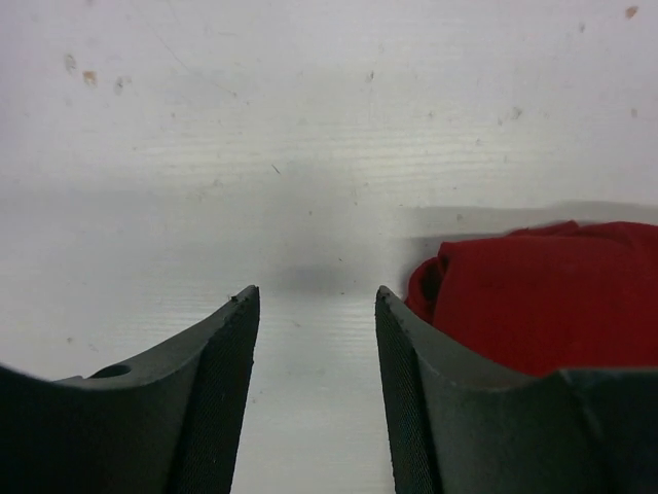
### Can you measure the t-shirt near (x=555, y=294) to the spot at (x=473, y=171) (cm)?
7.0

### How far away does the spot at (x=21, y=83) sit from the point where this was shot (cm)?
18.6

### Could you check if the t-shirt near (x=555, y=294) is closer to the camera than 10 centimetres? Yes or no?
no

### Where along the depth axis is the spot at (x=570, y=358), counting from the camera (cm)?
18.3

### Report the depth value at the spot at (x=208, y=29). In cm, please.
18.5

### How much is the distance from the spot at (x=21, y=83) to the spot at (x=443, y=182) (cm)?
20.6

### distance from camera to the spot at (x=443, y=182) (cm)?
19.9

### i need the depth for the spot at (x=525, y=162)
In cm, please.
19.9

